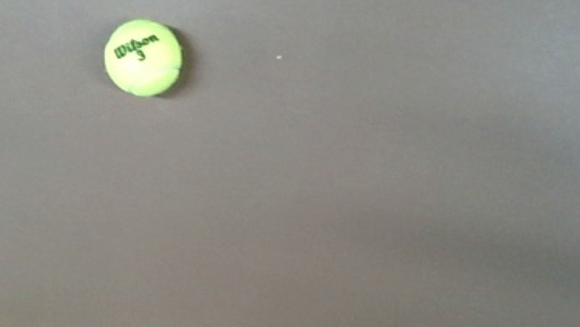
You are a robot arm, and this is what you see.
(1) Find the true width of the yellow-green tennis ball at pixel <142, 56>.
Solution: 6.7 cm
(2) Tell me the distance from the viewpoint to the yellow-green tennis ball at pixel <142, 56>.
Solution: 52.0 cm
